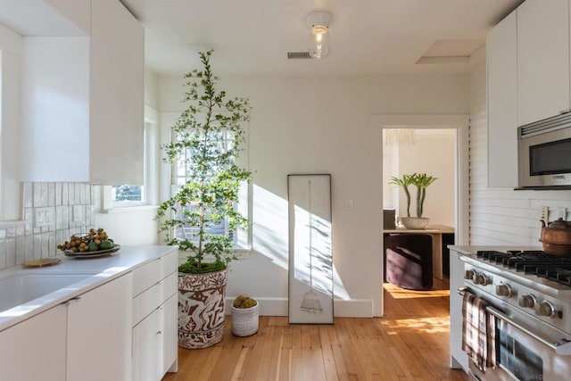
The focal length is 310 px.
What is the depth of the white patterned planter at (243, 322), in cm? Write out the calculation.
Edge pixels: (245, 308), (245, 336)
Physical span ≈ 26.0 cm
Span in the image = 336 − 308 = 28 px
Distance from the camera = focal length × physical span / span in the image = 310 × 26.0 / 28 = 287.9 cm
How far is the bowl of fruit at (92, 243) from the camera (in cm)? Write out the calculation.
Edge pixels: (58, 249), (112, 239)
Physical span ≈ 32.7 cm
Span in the image = √((112 − 58)² + (249 − 239)²) = 55 px
Distance from the camera = focal length × physical span / span in the image = 310 × 32.7 / 55 = 184.3 cm
